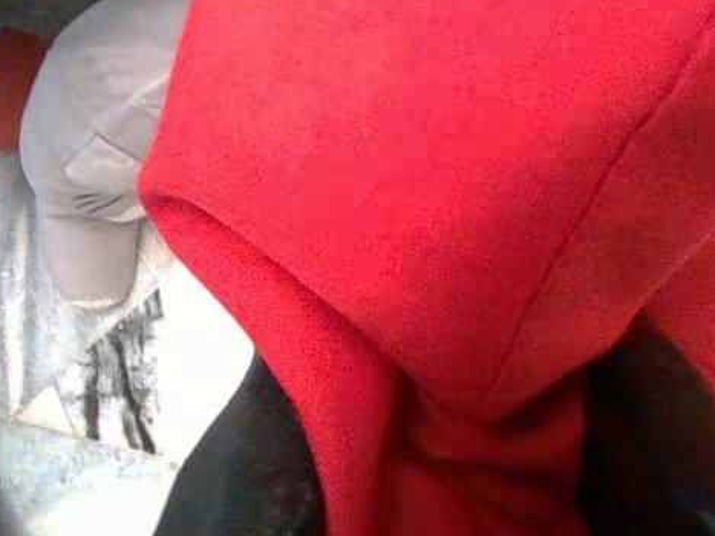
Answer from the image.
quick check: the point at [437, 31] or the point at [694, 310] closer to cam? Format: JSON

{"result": "point at [437, 31]"}

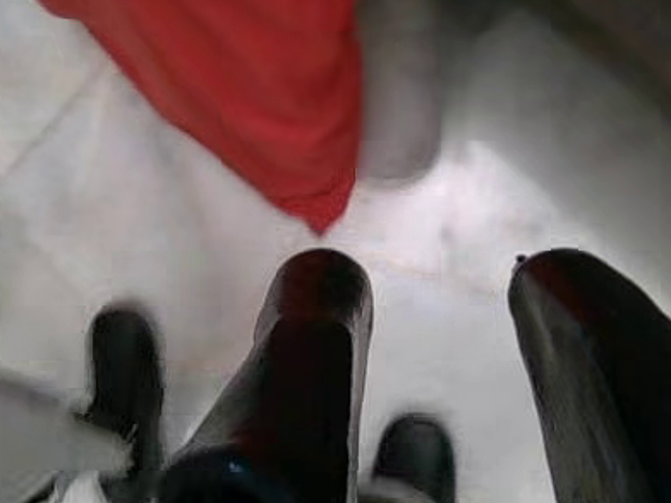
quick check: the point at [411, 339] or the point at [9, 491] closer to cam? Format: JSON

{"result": "point at [9, 491]"}

